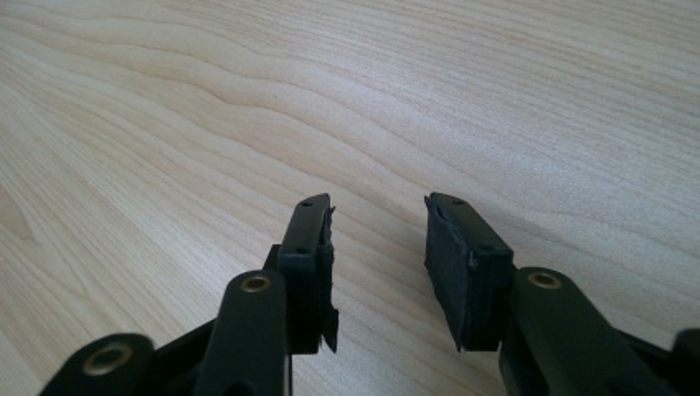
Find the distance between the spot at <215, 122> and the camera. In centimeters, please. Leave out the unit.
16.4
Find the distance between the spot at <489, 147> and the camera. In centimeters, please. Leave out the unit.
12.7
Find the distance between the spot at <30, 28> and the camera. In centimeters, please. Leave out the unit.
22.6
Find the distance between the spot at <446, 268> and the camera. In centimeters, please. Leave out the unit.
8.2
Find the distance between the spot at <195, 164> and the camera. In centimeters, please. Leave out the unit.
16.1
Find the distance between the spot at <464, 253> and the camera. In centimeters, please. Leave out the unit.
7.1
